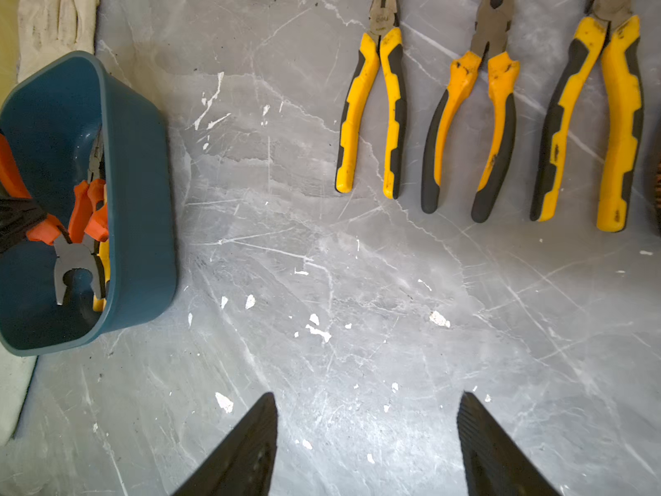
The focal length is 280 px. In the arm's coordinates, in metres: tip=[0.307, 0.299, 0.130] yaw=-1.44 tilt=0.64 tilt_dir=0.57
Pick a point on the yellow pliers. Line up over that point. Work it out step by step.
Yellow pliers: at (489, 40)
Going straight down, the gripper lands at: (411, 339)
Gap right in the picture ≈ 0.059 m
Gap up in the picture ≈ 0.198 m
Picture right, in the arm's axes = (cos(yaw), sin(yaw)) = (cos(-1.44), sin(-1.44)) = (0.130, -0.991)
Picture up, in the arm's axes = (-sin(yaw), cos(yaw)) = (0.991, 0.130)
Move = gap right · picture right + gap up · picture up = 0.059 · (0.130, -0.991) + 0.198 · (0.991, 0.130) = (0.204, -0.033) m
New position = tip + move = (0.307, 0.299) + (0.204, -0.033) = (0.511, 0.266) m
Length of the move = √(0.204² + (-0.033)²) = 0.207 m
Already lined up (within 0.02 m)? 0.207 ≥ 0.02, so no
